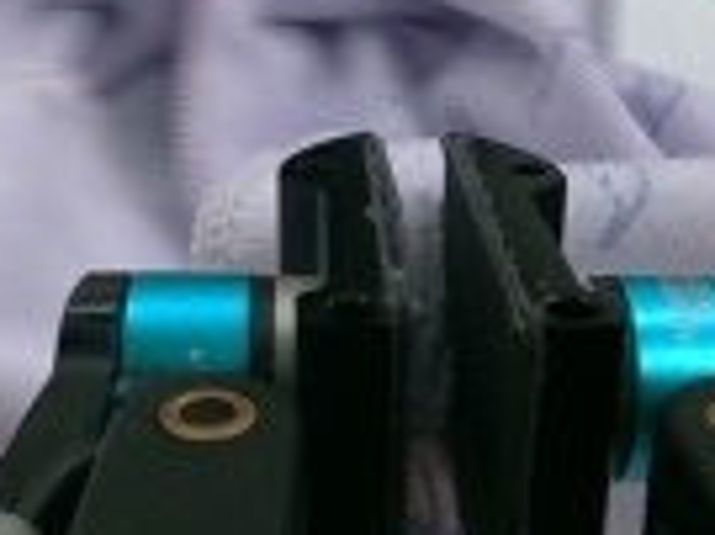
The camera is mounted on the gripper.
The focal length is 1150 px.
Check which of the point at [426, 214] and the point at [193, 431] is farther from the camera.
the point at [426, 214]
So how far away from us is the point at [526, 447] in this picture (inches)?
3.2 inches
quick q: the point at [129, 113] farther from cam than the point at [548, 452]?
yes
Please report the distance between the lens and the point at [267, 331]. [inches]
3.3 inches
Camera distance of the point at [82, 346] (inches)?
3.3 inches
